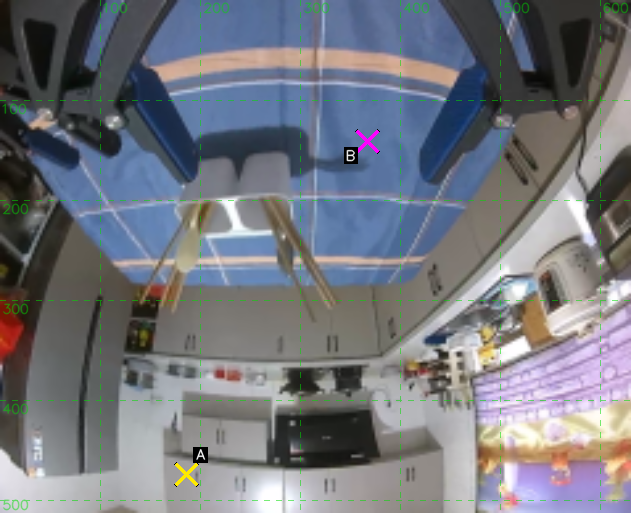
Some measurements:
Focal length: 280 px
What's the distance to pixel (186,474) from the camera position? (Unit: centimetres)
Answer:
163.8 centimetres
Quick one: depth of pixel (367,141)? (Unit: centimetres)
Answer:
36.3 centimetres
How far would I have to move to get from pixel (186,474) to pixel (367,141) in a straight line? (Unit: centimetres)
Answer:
267.0 centimetres
